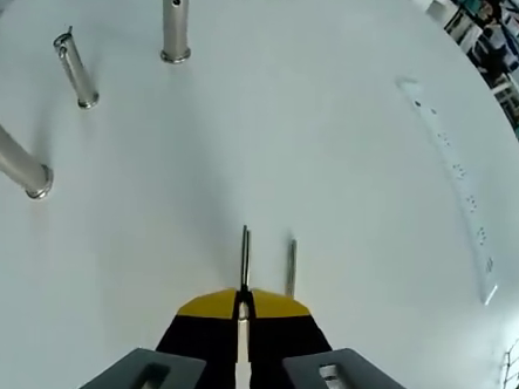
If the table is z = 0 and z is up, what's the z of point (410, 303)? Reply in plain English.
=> Relative to the table, the height of point (410, 303) is 0.0 centimeters.
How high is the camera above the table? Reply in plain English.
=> The camera is 14.4 centimeters above the table.
